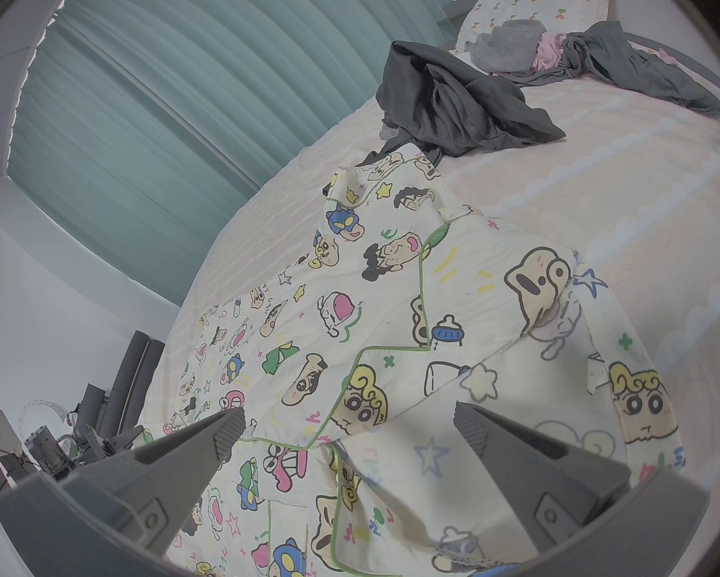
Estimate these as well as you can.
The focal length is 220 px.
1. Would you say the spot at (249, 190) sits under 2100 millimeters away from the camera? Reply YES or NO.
YES
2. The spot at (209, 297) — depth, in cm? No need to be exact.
55 centimeters
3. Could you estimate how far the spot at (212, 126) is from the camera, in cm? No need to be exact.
99 centimeters
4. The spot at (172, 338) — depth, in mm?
630 millimeters
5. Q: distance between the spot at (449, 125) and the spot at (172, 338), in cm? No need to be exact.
95 centimeters
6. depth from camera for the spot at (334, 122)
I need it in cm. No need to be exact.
114 centimeters
